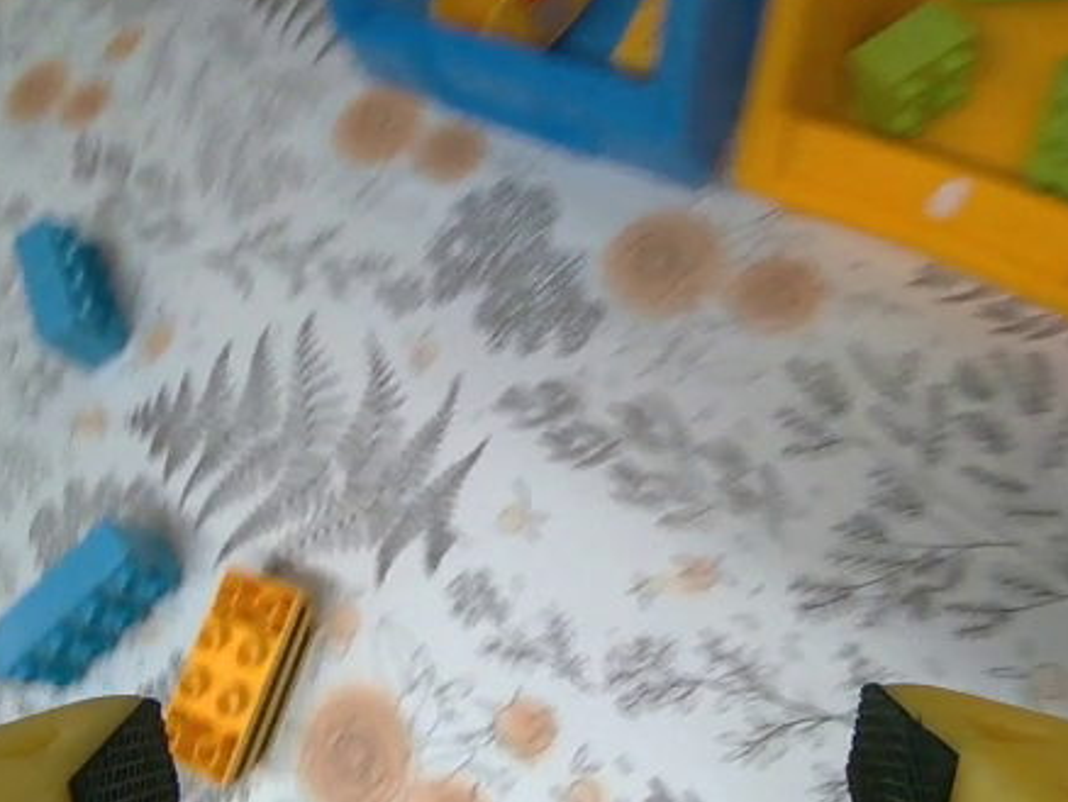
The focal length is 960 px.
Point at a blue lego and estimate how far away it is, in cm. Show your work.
Location: (115, 574)
Endpoints: (47, 571), (114, 642)
Apparent size = √((114 - 47)² + (642 - 571)²) = 98 px
Real size ≈ 3.5 cm
Distance = focal length · real size / apparent size = 960 · 3.5 / 98 = 34.3 cm
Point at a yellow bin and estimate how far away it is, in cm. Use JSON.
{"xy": [944, 191], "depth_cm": 26.9}
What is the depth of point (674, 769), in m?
0.271
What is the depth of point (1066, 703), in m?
0.247
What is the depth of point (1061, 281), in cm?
25.7
